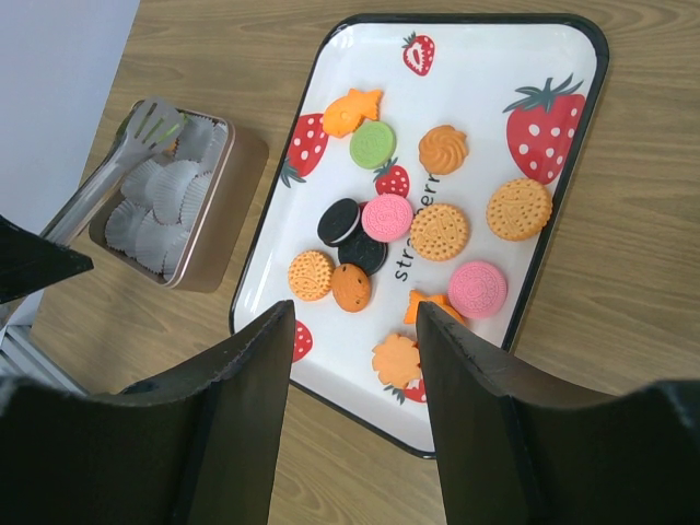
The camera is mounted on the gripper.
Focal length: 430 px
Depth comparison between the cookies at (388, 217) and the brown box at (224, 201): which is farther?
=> brown box
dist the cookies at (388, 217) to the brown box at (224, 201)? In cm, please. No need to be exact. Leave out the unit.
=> 18
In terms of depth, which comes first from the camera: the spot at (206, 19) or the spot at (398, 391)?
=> spot at (398, 391)
